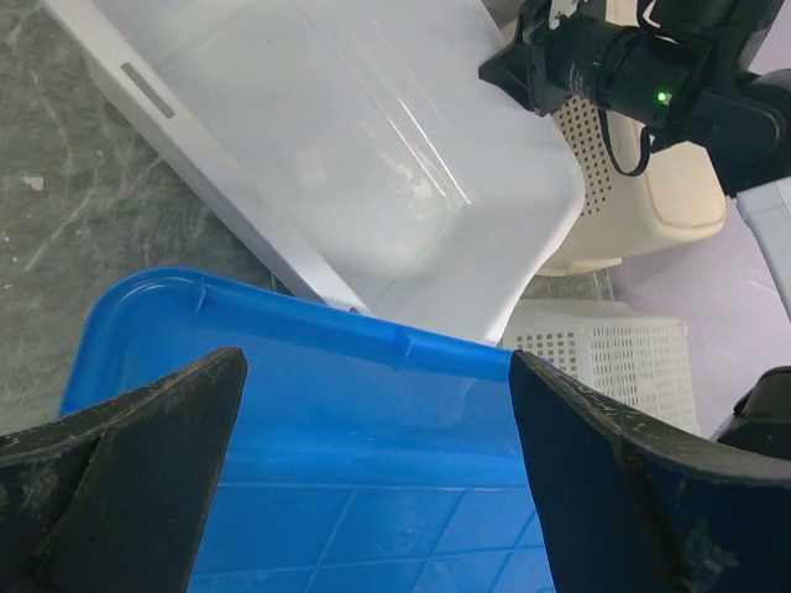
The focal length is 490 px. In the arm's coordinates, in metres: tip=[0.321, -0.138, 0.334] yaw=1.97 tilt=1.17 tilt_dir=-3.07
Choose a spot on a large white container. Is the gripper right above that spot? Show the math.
Large white container: at (336, 126)
Spot straight below the gripper: (173, 379)
Error right in the image ~ 0.144 m
Error up in the image ~ 0.279 m
Image right, in the arm's axes = (cos(yaw), sin(yaw)) = (cos(1.97), sin(1.97)) = (-0.389, 0.921)
Image up, in the arm's axes = (-sin(yaw), cos(yaw)) = (-0.921, -0.389)
Move = error right * image right + error up * image up = 0.144 * (-0.389, 0.921) + 0.279 * (-0.921, -0.389) = (-0.313, 0.024) m
Goal = tip + move = (0.321, -0.138) + (-0.313, 0.024) = (0.008, -0.114) m
Distance to move = sqrt((-0.313)**2 + 0.024**2) = 0.314 m
Lined up (within 0.02 m)? 0.314 >= 0.02, so no
